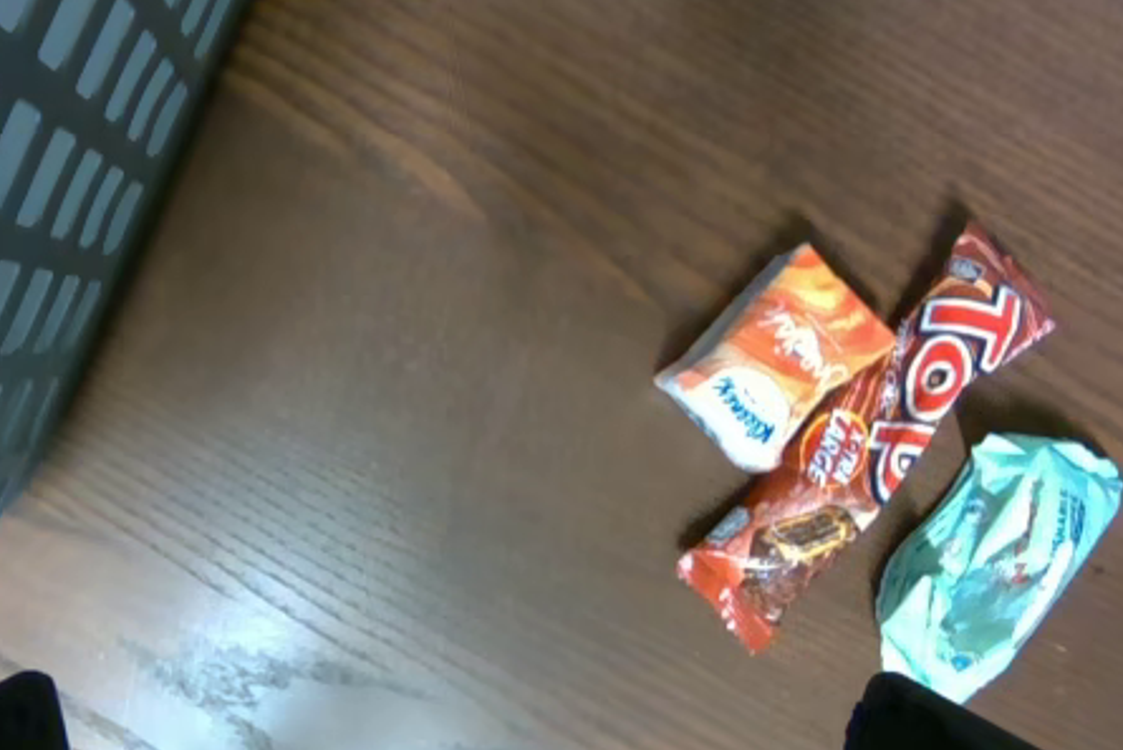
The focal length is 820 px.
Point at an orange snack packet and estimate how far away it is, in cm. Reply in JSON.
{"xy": [796, 337], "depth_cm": 29.5}
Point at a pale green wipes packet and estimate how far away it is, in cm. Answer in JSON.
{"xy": [982, 569], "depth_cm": 30.5}
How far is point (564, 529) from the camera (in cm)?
33.4
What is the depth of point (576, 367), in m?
0.331
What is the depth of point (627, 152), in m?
0.326
